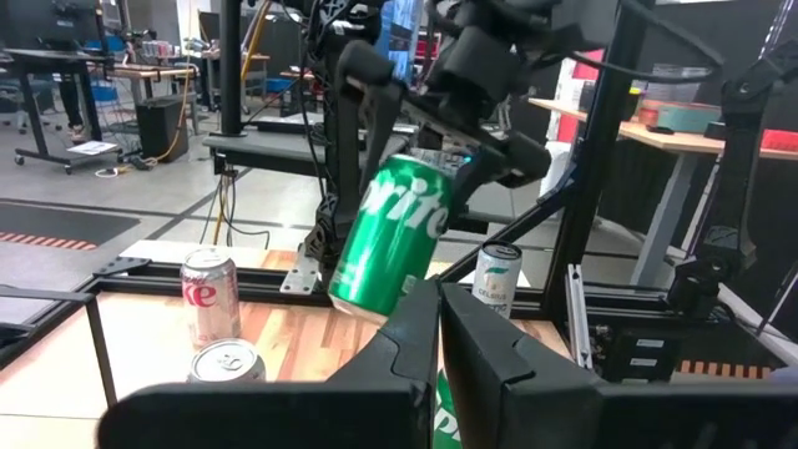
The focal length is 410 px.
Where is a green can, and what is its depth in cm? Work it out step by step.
Location: (400, 223)
Endpoints: (362, 316), (424, 162)
Span in pixels = sqrt((424 - 362)**2 + (316 - 162)**2) = 166 px
Physical span ~ 11.8 cm
Depth = focal length * physical span / span in pixels = 410 * 11.8 / 166 = 29.1 cm
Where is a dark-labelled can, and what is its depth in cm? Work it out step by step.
Location: (496, 272)
Endpoints: (475, 272), (516, 282)
Span in pixels = sqrt((516 - 475)**2 + (282 - 272)**2) = 42 px
Physical span ~ 5.5 cm
Depth = focal length * physical span / span in pixels = 410 * 5.5 / 42 = 53.7 cm
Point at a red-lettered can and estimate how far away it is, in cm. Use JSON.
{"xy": [208, 267], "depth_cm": 49.6}
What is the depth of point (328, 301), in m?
0.64
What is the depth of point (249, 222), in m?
2.89
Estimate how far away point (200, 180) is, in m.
3.60
